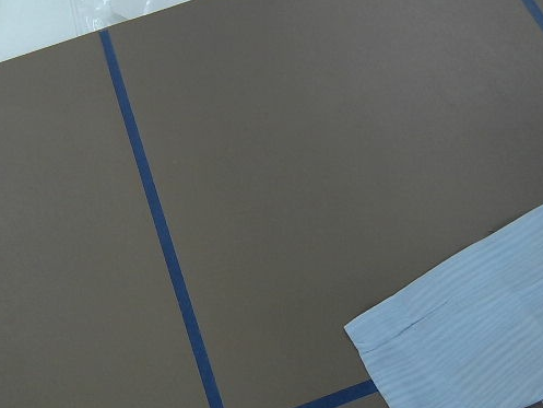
What's the range from the camera to pixel [276, 72]? Tell me briefly.
It's about 48 centimetres away.
How far is pixel [95, 254] from where the picture was taken? Tell me briefly.
43 centimetres or so.
Quick one: depth of pixel [534, 392]? Tell me briefly.
Around 38 centimetres.
What's the z-distance of pixel [98, 274] from the camera? Tell me briefly.
It's roughly 42 centimetres from the lens.
What's the camera depth reading for pixel [3, 237]? Tell me briefly.
43 centimetres from the camera.
Measure pixel [3, 237] to pixel [534, 392], straight line. Tell me briefly.
45 centimetres
Please compute the straight-line distance between pixel [413, 115] and pixel [297, 280]. Tell me briefly.
About 18 centimetres, straight-line.
